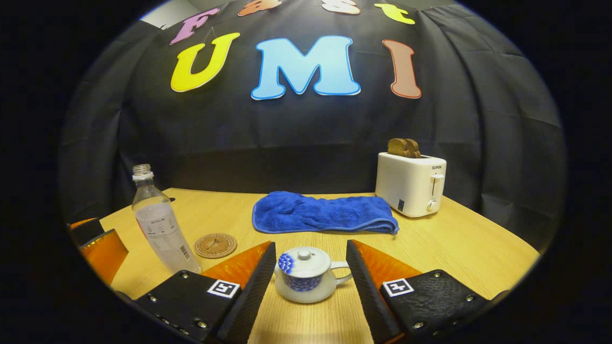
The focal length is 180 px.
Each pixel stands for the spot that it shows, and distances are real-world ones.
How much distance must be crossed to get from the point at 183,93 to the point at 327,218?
75.2 cm

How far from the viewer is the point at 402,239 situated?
27.3 cm

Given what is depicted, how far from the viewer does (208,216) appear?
0.403 m

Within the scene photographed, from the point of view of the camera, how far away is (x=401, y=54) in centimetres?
47.3

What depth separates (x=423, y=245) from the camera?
23.5 cm

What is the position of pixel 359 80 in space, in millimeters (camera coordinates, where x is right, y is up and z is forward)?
(190, 374, 506)

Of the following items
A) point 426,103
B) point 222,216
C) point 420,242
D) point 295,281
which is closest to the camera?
point 295,281

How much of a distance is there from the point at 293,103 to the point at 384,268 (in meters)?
0.561

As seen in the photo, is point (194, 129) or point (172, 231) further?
point (194, 129)

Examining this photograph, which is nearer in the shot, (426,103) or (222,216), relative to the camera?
(222,216)

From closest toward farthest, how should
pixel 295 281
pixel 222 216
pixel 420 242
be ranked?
1. pixel 295 281
2. pixel 420 242
3. pixel 222 216

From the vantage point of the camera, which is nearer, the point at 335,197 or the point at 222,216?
the point at 222,216

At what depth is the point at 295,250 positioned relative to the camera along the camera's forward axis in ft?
0.583

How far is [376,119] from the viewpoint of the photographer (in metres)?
0.542

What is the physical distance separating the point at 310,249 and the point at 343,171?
437 mm

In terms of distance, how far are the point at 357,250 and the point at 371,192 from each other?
52.6 cm

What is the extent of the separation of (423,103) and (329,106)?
41.4 cm

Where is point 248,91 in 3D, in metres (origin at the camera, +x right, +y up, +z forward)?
(-0.205, 0.323, 0.516)

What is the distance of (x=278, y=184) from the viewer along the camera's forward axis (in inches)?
23.53

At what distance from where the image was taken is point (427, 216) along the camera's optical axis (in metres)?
0.350

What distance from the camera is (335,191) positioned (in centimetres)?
60.3

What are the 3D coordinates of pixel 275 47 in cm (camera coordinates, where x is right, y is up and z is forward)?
(-12.2, 54.1, 47.4)

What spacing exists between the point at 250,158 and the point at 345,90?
1.404 feet
